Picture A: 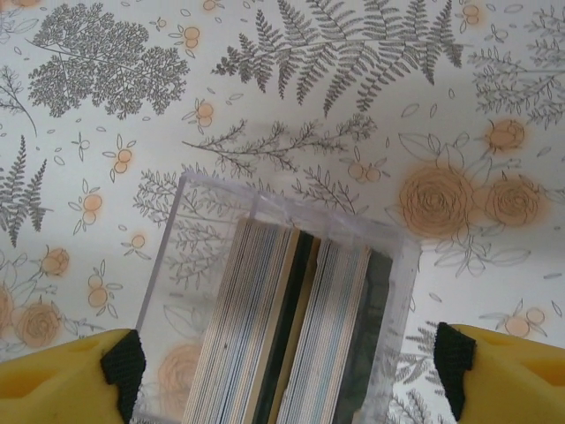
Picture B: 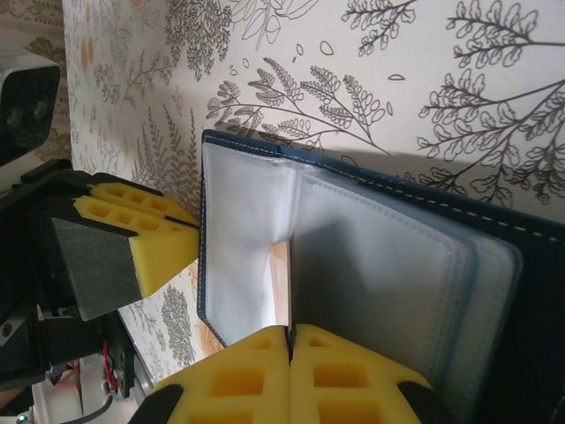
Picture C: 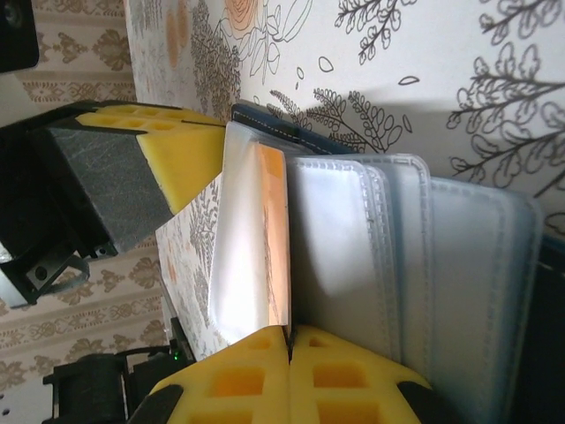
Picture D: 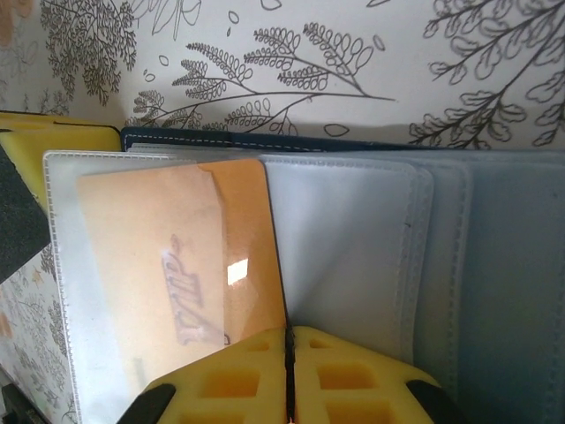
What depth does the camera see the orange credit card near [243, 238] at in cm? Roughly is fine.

9 cm.

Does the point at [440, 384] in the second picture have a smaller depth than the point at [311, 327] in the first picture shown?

Yep.

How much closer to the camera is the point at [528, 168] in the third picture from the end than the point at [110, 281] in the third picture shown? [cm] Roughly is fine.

59 cm.

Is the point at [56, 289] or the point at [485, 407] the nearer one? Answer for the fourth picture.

The point at [485, 407].

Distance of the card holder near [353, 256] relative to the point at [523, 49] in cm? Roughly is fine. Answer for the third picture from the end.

6 cm.

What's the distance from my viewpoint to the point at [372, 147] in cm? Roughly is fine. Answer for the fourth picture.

8 cm.

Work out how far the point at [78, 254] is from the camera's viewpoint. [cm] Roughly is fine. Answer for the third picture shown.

17 cm.

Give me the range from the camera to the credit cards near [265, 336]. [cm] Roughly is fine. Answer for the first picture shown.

13 cm.

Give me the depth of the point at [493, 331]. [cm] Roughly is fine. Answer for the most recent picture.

6 cm.

